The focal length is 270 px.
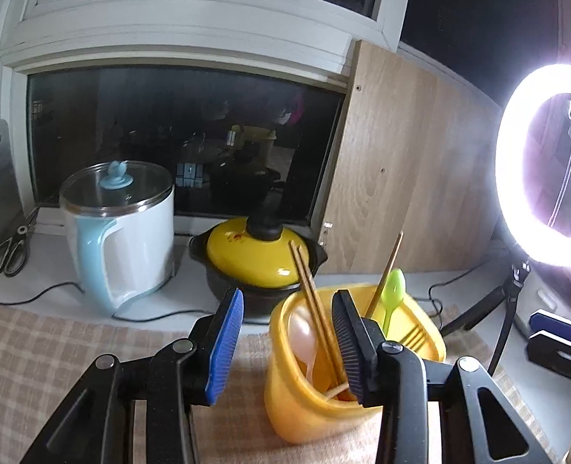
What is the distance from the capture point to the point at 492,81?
46.9cm

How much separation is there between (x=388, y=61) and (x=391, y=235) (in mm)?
327

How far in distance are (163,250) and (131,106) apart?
10.67 inches

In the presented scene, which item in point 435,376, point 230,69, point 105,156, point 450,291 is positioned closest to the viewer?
point 435,376

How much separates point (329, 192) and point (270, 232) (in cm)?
13.4

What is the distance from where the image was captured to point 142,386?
6.2 centimetres

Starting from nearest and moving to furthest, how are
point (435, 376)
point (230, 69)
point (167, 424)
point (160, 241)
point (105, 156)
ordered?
point (167, 424)
point (435, 376)
point (160, 241)
point (230, 69)
point (105, 156)

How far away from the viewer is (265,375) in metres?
0.293

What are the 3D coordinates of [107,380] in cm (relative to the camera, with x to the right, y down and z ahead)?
(-5.1, 4.3, 5.6)

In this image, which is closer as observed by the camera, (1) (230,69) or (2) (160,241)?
(2) (160,241)

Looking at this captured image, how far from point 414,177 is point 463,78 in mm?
319

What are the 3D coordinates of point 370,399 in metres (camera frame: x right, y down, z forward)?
(0.025, 0.050, 0.066)

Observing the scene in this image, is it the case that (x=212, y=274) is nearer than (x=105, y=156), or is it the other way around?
(x=212, y=274)

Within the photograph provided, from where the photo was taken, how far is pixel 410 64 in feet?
1.192

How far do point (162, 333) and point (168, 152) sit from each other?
1.041 feet

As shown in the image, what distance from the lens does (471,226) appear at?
566 millimetres

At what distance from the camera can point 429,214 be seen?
0.508m

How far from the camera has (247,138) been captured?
0.466 m

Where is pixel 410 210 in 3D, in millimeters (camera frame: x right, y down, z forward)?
(249, -43, 490)

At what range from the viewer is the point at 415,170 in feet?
1.490

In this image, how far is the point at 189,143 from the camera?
1.461 feet

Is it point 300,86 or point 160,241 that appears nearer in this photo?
point 160,241

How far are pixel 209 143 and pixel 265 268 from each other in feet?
0.875
